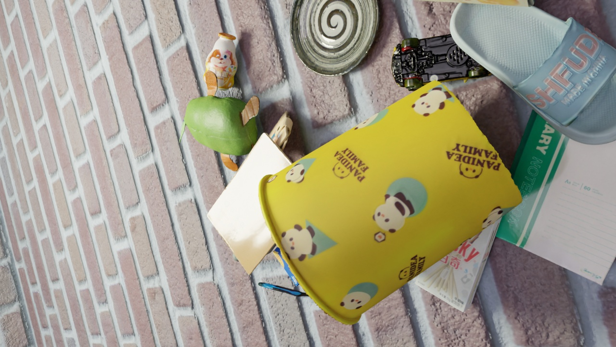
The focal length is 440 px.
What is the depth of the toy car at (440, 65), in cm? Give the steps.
Edges: (395, 82), (485, 68)
Real size ≈ 12.5 cm
Size in pixels = sqrt((485 - 395)^2 + (82 - 68)^2) = 91 px
Depth = focal length * real size / size in pixels = 440 * 12.5 / 91 = 60.4 cm
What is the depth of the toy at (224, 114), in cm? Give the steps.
Edges: (188, 102), (257, 141)
Real size ≈ 15.7 cm
Size in pixels = sqrt((257 - 188)^2 + (141 - 102)^2) = 79 px
Depth = focal length * real size / size in pixels = 440 * 15.7 / 79 = 87.4 cm
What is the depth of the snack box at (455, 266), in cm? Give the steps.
Edges: (414, 282), (499, 221)
Real size ≈ 15.5 cm
Size in pixels = sqrt((499 - 414)^2 + (282 - 221)^2) = 105 px
Depth = focal length * real size / size in pixels = 440 * 15.5 / 105 = 65.0 cm
